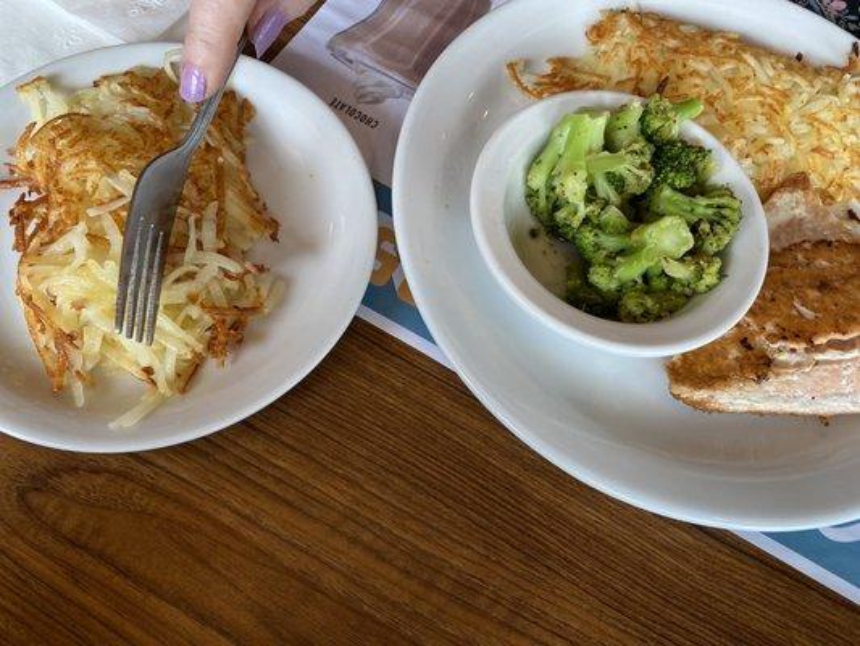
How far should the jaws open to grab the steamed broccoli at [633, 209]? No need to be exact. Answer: Around 8 centimetres, I'd say.
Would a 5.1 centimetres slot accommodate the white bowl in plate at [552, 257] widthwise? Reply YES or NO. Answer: NO.
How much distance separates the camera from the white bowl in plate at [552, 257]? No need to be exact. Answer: It's 48 centimetres away.
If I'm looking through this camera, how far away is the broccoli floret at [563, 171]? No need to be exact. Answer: About 46 centimetres.
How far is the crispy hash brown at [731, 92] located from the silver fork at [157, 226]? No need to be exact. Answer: Roughly 25 centimetres in a straight line.
